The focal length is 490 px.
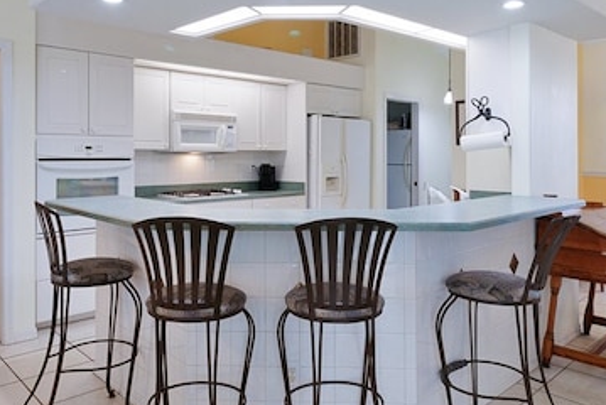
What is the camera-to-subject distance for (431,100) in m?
6.76

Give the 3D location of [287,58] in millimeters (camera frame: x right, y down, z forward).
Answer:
(-172, -1579, 5172)

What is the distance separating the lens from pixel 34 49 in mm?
3335

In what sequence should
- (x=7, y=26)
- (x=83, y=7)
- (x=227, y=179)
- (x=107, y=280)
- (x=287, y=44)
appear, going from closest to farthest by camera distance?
(x=107, y=280)
(x=83, y=7)
(x=7, y=26)
(x=227, y=179)
(x=287, y=44)

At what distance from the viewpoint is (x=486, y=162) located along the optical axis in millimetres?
3556

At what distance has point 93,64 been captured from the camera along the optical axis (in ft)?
12.1

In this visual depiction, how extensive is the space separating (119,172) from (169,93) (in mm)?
985

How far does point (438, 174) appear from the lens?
7088 millimetres

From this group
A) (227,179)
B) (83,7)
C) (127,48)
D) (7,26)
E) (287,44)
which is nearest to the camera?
(83,7)

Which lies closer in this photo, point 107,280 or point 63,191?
point 107,280

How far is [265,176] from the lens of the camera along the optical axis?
5589 millimetres

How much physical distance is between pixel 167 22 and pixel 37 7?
0.76 meters

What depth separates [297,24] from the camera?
21.5 feet

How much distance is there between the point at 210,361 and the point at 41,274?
214 cm

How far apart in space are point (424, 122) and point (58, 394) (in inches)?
215

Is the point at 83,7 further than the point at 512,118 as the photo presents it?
No

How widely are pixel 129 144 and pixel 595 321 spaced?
146 inches

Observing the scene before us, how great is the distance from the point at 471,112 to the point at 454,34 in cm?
58

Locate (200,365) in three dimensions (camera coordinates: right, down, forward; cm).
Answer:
(-46, 72, 223)

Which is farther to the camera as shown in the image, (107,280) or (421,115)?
(421,115)

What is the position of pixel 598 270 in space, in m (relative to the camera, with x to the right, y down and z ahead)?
(1.70, 0.38, 2.93)

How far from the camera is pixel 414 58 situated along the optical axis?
6416mm

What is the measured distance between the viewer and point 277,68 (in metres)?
5.08
